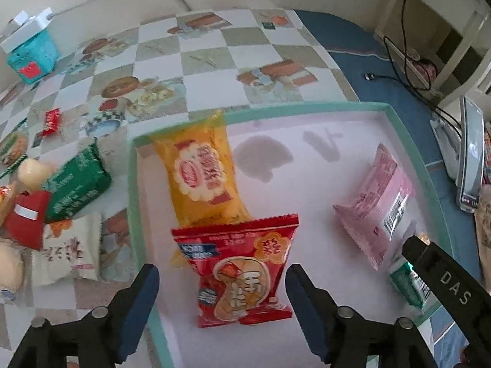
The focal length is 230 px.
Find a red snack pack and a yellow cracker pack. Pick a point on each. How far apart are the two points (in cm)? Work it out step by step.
Red snack pack: at (239, 261), depth ≈ 12.7 cm
Yellow cracker pack: at (196, 155), depth ≈ 14.9 cm
Difference in the image plane ≈ 7.2 cm
Depth difference = 14.9 − 12.7 = 2.2 cm
Straight-line distance = √(difference in the image plane² + depth difference²) = √(7.2² + 2.2²) = 7.5 cm
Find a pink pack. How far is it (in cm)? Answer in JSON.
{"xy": [371, 217], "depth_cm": 14.8}
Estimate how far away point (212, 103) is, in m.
0.224
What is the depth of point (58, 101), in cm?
24.2
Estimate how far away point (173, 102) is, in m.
0.226
